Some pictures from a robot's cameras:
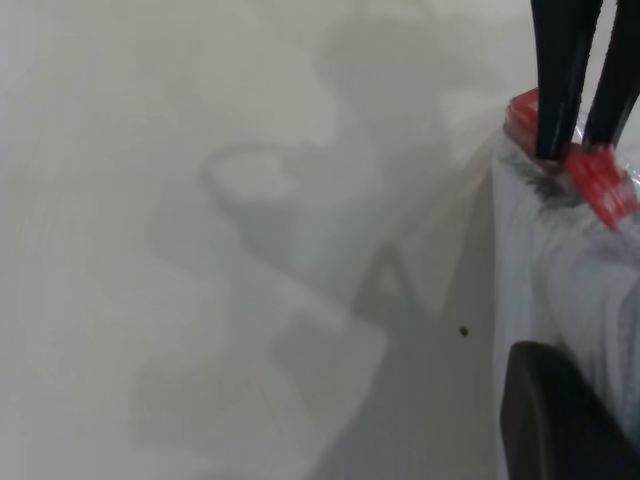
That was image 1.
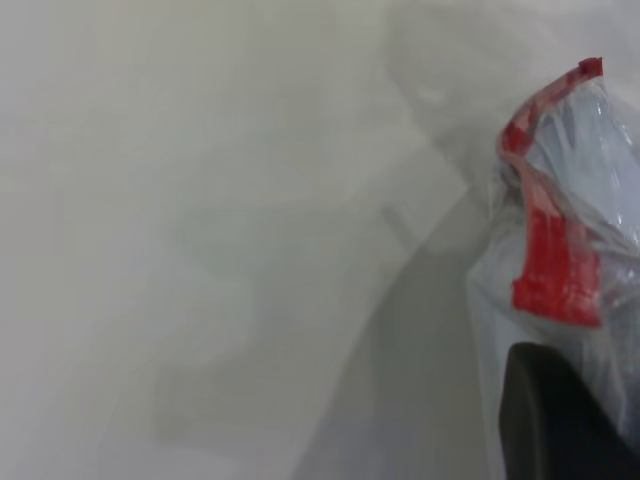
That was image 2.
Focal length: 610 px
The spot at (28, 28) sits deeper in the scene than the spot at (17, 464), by 0.120 meters.
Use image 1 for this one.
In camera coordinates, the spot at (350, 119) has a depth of 0.368 meters.
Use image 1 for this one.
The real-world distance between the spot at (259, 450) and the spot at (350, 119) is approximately 0.202 meters.
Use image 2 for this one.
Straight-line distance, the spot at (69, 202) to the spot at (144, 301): 0.067 meters.
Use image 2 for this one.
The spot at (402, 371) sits 0.279 meters from the camera.
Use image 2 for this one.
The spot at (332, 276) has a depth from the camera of 0.303 meters.
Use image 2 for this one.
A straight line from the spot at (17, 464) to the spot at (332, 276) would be 0.154 meters long.
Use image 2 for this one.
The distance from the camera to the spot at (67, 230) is 0.295 meters.
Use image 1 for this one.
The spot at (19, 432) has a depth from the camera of 0.244 meters.
